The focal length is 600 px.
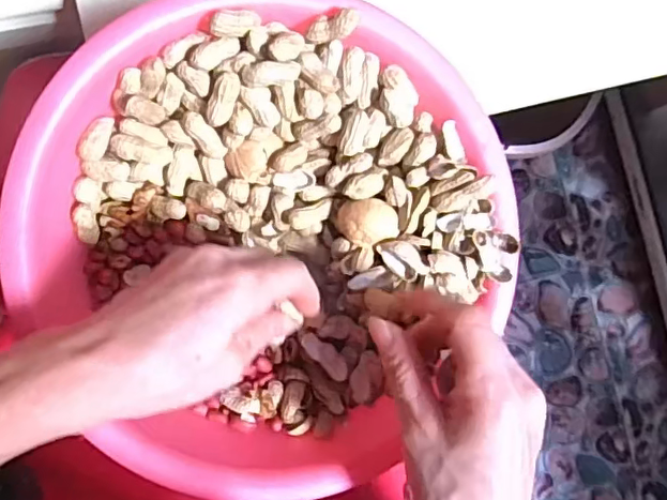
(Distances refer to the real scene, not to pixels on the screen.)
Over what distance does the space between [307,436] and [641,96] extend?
76.1 cm

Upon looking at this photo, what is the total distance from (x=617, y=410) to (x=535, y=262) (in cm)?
24.0

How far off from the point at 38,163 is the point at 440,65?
21.7 cm

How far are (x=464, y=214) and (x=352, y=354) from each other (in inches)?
4.05

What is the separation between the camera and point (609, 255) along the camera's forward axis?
91.4 centimetres

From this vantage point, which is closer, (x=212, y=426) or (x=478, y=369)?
(x=478, y=369)

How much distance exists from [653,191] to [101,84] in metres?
0.84

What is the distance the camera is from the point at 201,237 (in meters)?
0.35

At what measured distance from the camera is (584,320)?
0.90 metres

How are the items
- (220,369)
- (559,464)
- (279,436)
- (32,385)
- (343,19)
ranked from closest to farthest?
(32,385)
(220,369)
(343,19)
(279,436)
(559,464)

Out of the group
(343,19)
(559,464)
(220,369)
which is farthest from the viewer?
(559,464)

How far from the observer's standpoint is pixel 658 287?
0.90 meters

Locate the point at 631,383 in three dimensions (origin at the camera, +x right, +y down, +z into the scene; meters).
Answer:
(0.423, 0.191, 0.916)

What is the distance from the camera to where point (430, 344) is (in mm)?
290

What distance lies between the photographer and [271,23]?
319mm

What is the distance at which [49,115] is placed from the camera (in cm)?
28.4

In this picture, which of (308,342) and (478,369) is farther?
(308,342)

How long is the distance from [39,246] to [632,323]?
85.2cm

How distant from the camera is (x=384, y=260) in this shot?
0.34 metres

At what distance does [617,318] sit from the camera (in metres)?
0.91

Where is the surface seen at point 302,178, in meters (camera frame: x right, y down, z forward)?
(-0.019, -0.042, 0.353)

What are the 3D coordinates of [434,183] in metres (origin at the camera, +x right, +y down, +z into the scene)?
(0.055, -0.037, 0.340)

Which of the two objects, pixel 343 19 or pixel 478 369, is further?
pixel 343 19
